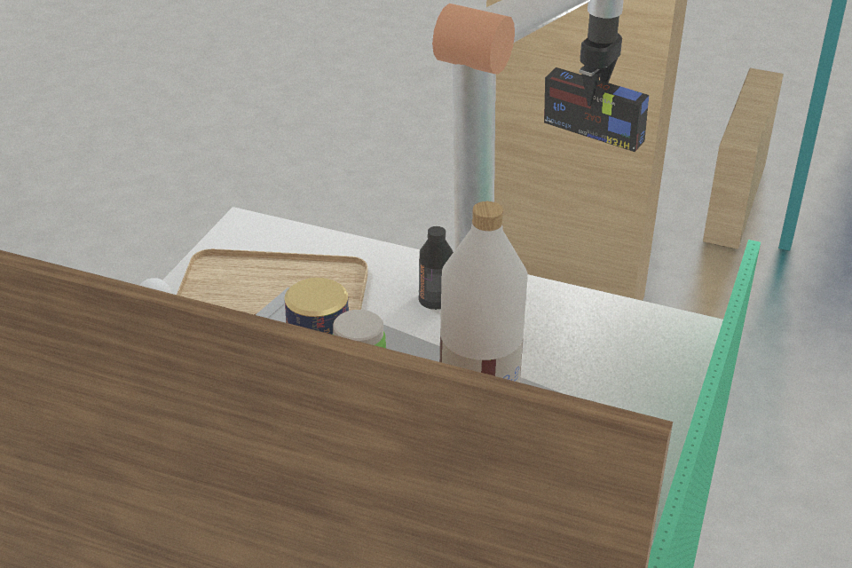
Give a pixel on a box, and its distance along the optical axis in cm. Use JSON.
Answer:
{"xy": [604, 114], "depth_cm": 209.3}

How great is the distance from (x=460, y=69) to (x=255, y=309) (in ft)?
2.257

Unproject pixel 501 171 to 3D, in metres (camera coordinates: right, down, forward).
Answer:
(0.197, -0.292, 3.237)

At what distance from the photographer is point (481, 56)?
1534 mm

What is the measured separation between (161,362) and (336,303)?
0.838ft

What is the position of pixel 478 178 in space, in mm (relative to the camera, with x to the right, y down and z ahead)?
(71, -141, 1676)

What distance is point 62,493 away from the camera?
4.709 ft

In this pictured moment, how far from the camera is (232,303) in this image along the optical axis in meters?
2.103

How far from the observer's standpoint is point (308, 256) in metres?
2.203

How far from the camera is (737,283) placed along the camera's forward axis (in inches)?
74.94

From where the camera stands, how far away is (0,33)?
15.946 feet

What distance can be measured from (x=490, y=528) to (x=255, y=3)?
13.856 ft

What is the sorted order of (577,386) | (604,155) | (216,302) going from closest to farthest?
(577,386) < (216,302) < (604,155)

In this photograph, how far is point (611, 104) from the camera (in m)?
2.073

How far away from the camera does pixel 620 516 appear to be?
1.130m

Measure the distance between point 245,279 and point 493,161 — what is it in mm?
649

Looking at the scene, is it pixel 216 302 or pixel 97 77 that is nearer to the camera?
pixel 216 302

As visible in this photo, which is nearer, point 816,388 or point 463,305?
point 463,305
